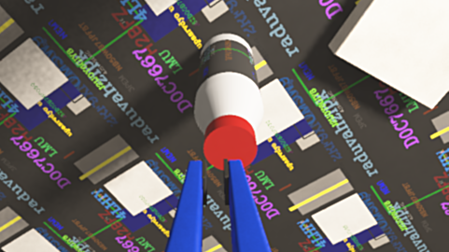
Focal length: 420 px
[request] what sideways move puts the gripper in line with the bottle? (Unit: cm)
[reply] 0.9 right
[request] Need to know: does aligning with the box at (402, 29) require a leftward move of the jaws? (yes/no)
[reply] No.
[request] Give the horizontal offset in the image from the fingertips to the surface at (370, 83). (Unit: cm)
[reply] 13.9 right
